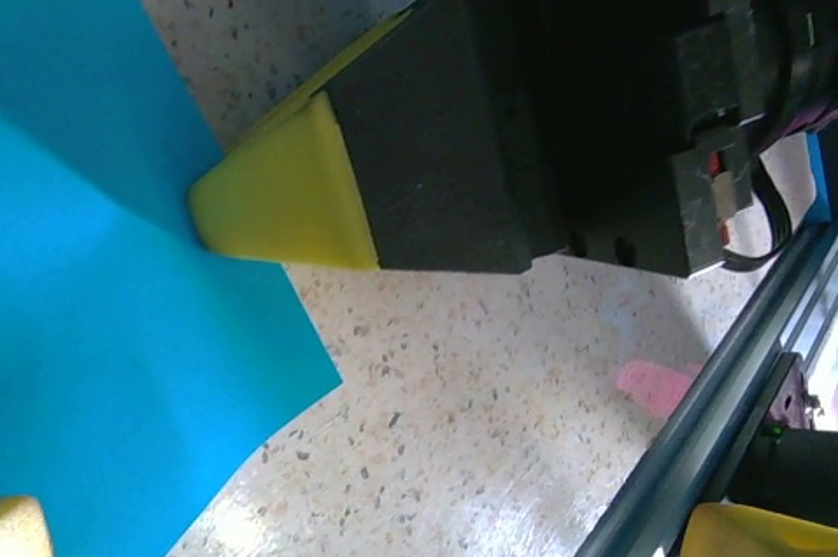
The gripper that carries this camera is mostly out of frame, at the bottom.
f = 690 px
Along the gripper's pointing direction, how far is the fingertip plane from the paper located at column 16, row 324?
Around 4.3cm forward.
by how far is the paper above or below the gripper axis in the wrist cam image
Nudge it 0.8cm up.
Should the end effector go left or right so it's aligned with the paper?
Left for the paper.
